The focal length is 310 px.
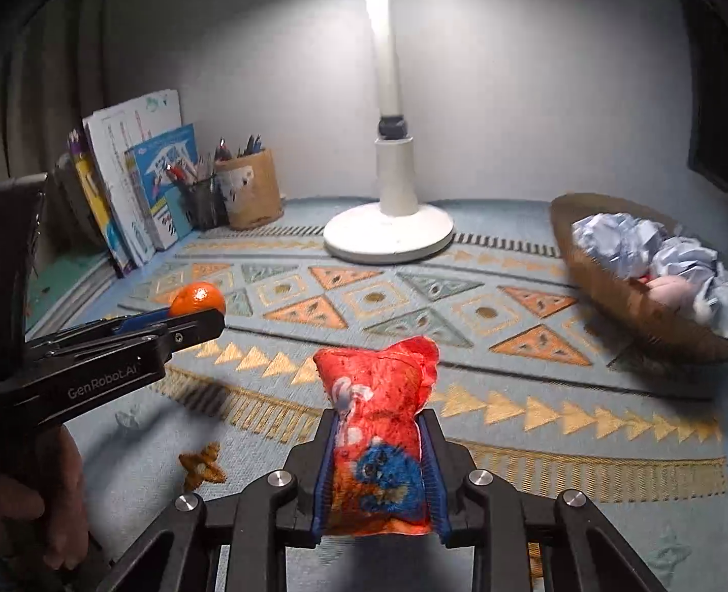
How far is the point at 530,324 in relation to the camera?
0.233m

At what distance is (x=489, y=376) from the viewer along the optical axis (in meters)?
0.197

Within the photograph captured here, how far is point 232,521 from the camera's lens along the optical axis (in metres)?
0.059

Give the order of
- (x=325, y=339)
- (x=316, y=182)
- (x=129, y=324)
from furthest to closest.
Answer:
(x=316, y=182)
(x=325, y=339)
(x=129, y=324)

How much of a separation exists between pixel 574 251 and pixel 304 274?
264mm

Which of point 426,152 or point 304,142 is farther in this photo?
point 304,142

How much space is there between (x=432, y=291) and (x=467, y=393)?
0.117m

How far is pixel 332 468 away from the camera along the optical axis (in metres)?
0.084

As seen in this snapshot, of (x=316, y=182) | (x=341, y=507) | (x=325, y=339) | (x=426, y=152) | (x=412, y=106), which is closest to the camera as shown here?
(x=341, y=507)

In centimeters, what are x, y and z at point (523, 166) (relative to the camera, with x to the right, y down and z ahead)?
(21.5, -18.6, 36.6)

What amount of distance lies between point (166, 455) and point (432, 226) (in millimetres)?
351

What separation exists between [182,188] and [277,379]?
0.478 metres

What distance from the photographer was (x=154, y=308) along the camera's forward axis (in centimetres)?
33.4

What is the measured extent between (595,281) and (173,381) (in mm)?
349

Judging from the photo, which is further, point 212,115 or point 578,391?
point 212,115

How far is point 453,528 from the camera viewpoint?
2.24 inches

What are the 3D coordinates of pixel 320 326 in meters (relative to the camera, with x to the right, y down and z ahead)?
(-0.036, 0.026, 0.262)

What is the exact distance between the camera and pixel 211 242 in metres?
0.472

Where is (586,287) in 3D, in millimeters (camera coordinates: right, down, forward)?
(177, -13, 206)

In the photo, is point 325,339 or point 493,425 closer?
point 493,425

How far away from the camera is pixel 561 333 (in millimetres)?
221

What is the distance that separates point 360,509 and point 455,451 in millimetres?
34

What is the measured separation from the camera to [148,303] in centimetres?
34.8
